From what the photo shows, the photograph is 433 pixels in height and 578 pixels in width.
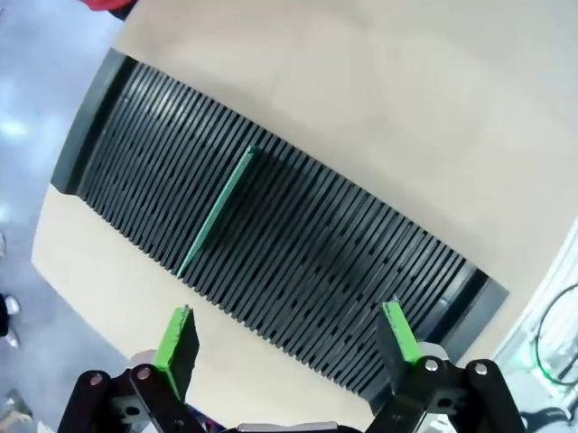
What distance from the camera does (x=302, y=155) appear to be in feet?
0.959

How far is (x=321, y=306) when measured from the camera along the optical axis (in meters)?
0.297

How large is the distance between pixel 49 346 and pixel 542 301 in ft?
6.175

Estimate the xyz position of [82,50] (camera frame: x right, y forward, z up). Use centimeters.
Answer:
(-91.1, 110.2, 75.5)

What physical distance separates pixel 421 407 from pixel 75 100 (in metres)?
1.510

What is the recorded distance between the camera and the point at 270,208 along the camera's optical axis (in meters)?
0.300

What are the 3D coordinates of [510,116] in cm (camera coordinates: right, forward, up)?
(23.1, 27.2, 10.9)

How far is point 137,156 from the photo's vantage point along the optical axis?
0.319m

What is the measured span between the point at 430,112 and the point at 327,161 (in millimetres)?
115

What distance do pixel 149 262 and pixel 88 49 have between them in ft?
4.296

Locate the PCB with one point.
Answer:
(218, 209)

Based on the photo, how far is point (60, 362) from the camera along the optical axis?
4.048 feet

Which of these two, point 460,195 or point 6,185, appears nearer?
point 460,195

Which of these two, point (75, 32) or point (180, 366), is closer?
point (180, 366)

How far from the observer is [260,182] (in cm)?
30.0

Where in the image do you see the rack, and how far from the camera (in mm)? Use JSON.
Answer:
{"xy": [307, 253], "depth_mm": 298}

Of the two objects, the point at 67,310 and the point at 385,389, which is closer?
the point at 385,389

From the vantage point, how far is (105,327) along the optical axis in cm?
37.1

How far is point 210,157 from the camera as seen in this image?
0.997 feet
